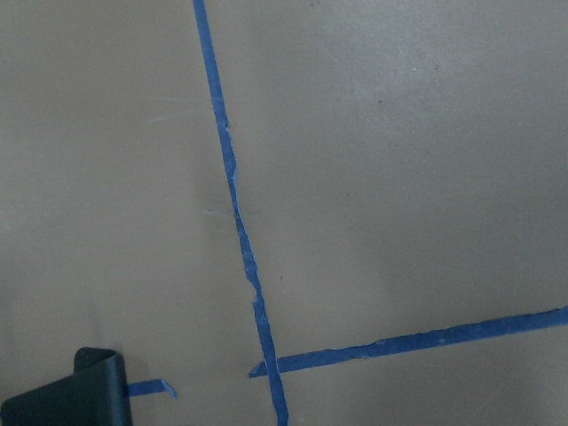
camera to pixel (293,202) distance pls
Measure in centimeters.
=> Estimated at 29.4 centimeters.
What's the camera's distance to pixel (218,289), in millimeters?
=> Its depth is about 306 millimeters.
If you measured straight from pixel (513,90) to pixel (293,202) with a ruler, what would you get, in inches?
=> It's about 6.2 inches.
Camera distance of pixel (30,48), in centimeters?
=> Roughly 39.7 centimeters from the viewpoint.
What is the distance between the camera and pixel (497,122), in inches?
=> Approximately 10.1 inches.
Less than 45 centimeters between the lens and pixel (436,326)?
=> Yes.
